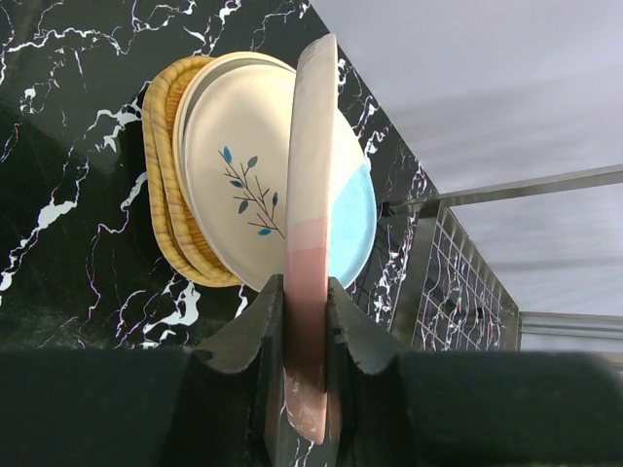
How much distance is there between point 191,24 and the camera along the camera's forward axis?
14.24 inches

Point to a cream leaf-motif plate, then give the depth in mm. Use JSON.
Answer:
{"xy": [234, 166], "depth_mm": 277}

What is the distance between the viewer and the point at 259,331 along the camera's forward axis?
89 millimetres

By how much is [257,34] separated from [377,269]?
1.100 feet

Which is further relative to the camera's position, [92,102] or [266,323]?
[92,102]

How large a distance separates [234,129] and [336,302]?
0.207 meters

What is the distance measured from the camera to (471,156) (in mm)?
611

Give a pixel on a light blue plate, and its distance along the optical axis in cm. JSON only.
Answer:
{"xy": [356, 220], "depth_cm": 36.7}

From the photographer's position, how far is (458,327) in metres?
0.707

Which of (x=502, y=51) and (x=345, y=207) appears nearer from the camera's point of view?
(x=345, y=207)

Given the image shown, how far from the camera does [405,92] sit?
21.94 inches

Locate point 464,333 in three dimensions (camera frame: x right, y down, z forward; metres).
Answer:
(0.293, 0.185, 0.729)

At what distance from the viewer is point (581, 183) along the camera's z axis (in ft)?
1.317

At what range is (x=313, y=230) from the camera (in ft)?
0.391

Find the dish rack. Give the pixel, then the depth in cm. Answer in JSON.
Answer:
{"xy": [458, 292], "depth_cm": 72.2}

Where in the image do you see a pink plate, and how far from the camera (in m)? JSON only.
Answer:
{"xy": [311, 242], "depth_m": 0.120}

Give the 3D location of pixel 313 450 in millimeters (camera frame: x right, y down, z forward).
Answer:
(1, 238, 419)

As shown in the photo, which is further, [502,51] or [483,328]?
[483,328]

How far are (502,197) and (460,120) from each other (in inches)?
6.32

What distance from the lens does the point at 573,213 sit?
2.075 feet

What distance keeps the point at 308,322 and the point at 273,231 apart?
0.576 feet
